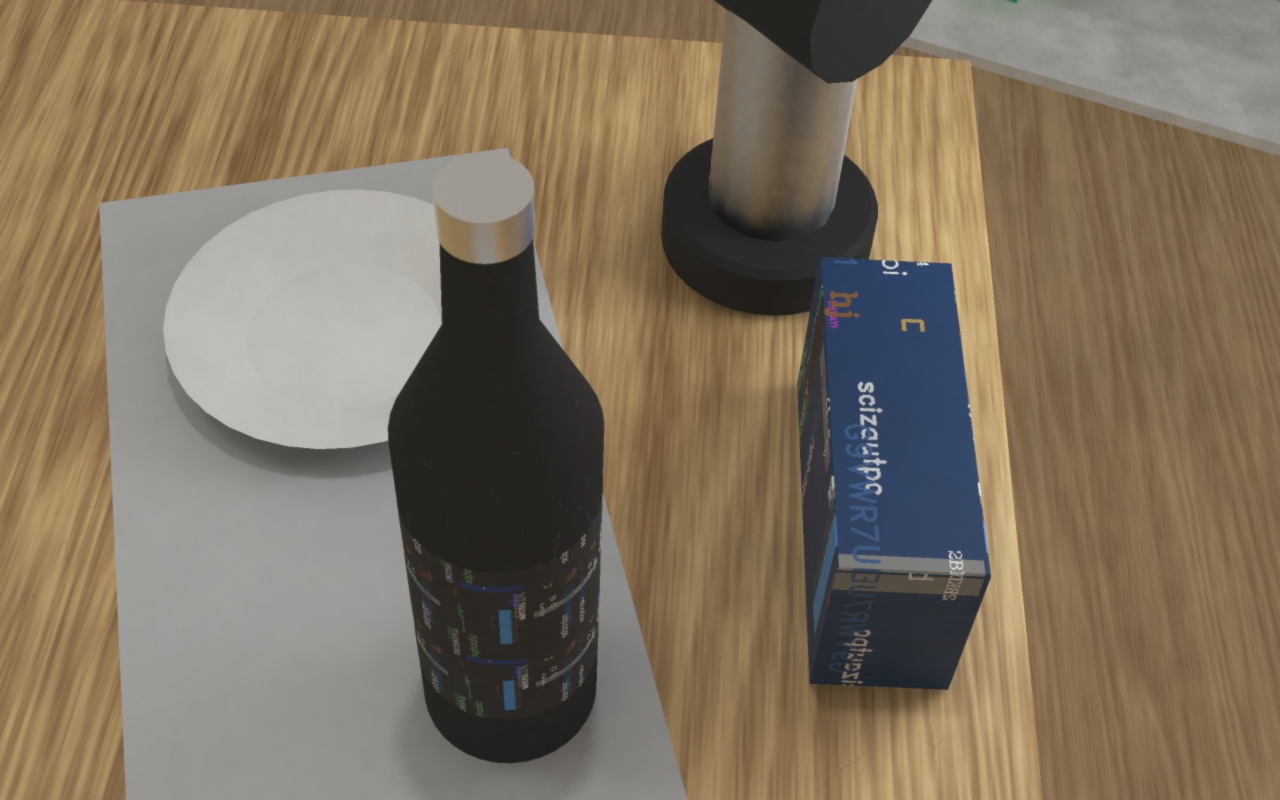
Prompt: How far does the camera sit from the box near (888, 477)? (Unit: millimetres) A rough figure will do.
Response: Somewhere near 671 millimeters.

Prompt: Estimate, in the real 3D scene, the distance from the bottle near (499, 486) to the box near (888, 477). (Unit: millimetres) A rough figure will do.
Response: It comes to 203 millimeters.

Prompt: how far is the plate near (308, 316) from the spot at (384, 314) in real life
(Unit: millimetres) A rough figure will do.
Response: Somewhere around 39 millimeters.

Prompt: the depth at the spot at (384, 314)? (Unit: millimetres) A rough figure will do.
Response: About 837 millimeters.

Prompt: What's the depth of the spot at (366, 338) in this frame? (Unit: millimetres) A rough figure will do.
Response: Approximately 827 millimeters.

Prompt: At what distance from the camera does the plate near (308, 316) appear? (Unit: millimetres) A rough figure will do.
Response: I'd say 835 millimeters.

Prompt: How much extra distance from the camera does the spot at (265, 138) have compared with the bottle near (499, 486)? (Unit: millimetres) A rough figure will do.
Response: Approximately 390 millimeters.

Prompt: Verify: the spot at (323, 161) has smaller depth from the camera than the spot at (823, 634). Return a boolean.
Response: false

